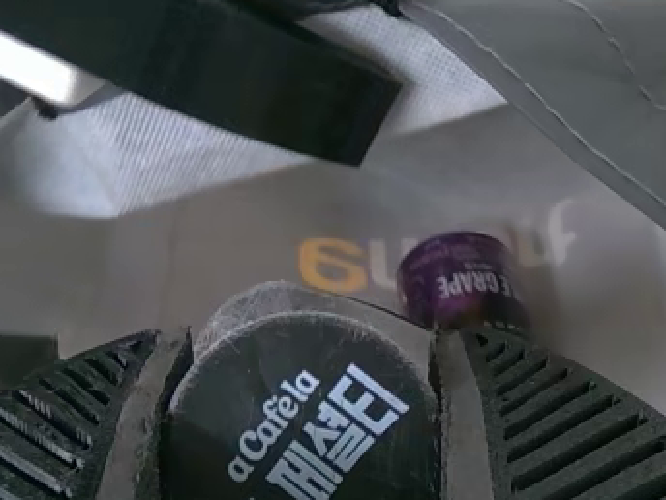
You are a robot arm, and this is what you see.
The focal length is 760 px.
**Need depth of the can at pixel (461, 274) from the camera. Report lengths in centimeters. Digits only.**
32.6

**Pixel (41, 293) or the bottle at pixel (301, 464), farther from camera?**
pixel (41, 293)

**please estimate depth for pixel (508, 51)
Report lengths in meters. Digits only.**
0.142

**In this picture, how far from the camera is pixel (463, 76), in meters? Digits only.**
0.178

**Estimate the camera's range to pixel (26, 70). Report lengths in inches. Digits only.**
5.7

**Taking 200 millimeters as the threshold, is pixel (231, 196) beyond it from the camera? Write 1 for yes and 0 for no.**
1

